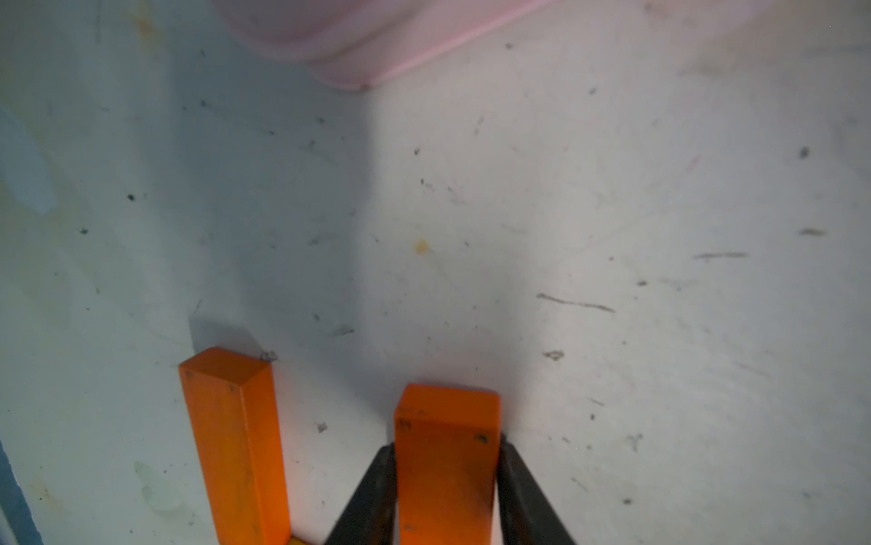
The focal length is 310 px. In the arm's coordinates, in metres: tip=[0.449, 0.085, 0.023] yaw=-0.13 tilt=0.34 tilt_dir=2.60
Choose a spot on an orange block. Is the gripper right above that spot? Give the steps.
Orange block: at (228, 387)
Going straight down, the gripper lands at: (440, 456)
Gap right in the picture ≈ -0.071 m
Gap up in the picture ≈ 0.013 m
Picture right, in the arm's axes = (cos(yaw), sin(yaw)) = (cos(-0.13), sin(-0.13)) = (0.992, -0.130)
Picture up, in the arm's axes = (-sin(yaw), cos(yaw)) = (0.130, 0.992)
Move = gap right · picture right + gap up · picture up = -0.071 · (0.992, -0.130) + 0.013 · (0.130, 0.992) = (-0.069, 0.022) m
New position = tip + move = (0.449, 0.085) + (-0.069, 0.022) = (0.380, 0.107) m
Length of the move = √((-0.069)² + 0.022²) = 0.072 m
Lined up (within 0.02 m)? 0.072 ≥ 0.02, so no
